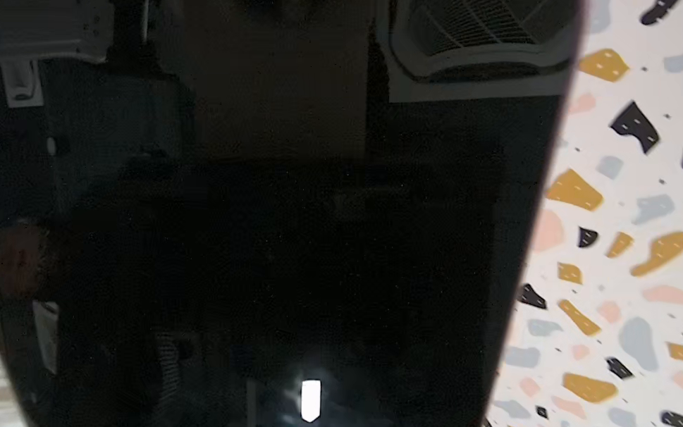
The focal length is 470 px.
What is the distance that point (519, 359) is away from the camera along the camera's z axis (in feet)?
2.259

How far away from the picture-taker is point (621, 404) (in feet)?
2.008

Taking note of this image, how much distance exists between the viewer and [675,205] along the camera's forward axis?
48.5 cm

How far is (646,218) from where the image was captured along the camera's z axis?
505 millimetres

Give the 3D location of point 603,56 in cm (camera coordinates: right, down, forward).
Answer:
(22.4, -12.7, 47.1)

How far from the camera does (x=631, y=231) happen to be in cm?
52.0

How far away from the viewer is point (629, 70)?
46.2 centimetres

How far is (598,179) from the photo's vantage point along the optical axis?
1.700 ft

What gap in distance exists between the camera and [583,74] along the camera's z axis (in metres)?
0.488

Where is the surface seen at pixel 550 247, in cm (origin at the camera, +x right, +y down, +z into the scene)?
(23.0, 3.9, 58.3)

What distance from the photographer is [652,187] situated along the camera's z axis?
1.606 feet
